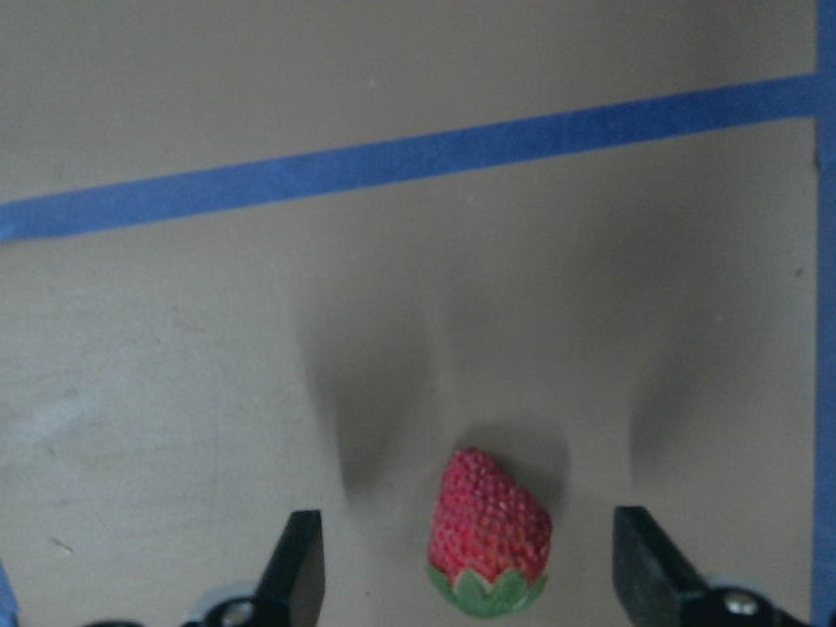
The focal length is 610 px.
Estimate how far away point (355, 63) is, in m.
0.141
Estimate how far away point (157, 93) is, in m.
0.139
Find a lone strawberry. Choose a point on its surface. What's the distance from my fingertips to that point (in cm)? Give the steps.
Where the fingertips would meet: at (465, 533), depth ~ 16.0 cm
Lone strawberry: at (491, 528), depth ~ 14.6 cm
Ahead = object depth - fingertip depth = 14.6 - 16.0 = -1.4 cm
Right of the fingertips ~ 0.5 cm
Down from the fingertips ~ -0.6 cm
Distance = sqrt(ahead**2 + right**2 + down**2) = sqrt((-1.4)**2 + 0.5**2 + (-0.6)**2) = 1.6 cm
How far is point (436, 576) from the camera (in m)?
0.150
